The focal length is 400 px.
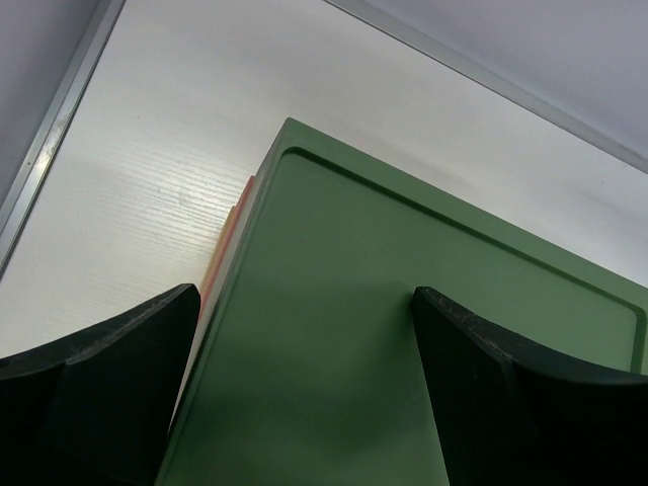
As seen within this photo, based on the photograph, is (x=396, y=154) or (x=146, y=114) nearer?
(x=146, y=114)

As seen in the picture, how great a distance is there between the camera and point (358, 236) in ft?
0.479

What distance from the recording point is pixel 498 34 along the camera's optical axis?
0.413 metres

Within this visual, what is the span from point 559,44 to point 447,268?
1.264 ft

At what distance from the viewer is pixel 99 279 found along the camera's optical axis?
311mm

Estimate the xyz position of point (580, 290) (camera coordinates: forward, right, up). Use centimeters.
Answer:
(17.2, 11.5, -1.8)

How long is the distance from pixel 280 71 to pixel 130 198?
0.185 meters

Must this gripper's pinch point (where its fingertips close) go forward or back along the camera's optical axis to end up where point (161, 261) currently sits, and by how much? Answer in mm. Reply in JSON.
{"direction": "forward", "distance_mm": 177}

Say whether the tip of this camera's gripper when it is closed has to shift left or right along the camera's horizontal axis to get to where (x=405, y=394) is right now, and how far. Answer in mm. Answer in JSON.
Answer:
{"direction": "right", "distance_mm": 37}

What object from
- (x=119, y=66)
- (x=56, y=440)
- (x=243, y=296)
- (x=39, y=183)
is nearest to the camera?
(x=56, y=440)

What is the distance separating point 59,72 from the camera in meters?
0.329

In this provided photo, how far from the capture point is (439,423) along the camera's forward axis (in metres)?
0.120

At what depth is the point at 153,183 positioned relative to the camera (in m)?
0.332

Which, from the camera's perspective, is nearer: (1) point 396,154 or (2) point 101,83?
(2) point 101,83

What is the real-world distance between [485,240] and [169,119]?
0.290 metres

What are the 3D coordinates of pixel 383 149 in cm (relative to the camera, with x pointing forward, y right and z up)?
(40.7, 6.6, 10.3)

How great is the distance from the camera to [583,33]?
38.4 centimetres

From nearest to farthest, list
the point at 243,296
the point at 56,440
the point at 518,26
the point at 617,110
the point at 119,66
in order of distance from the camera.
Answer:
1. the point at 56,440
2. the point at 243,296
3. the point at 119,66
4. the point at 518,26
5. the point at 617,110

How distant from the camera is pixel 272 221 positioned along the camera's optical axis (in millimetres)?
138

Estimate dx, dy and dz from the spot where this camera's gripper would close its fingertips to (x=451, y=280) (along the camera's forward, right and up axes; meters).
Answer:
(0.006, 0.057, 0.005)

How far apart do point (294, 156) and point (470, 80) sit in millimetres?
396

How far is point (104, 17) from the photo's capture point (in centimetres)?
34.2

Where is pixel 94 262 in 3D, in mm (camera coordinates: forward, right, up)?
(311, -178, -11)

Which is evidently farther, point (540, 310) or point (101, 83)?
point (101, 83)

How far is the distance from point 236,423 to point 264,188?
3.08 inches

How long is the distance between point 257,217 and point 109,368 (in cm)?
6.6

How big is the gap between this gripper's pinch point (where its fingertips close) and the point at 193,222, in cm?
21.9
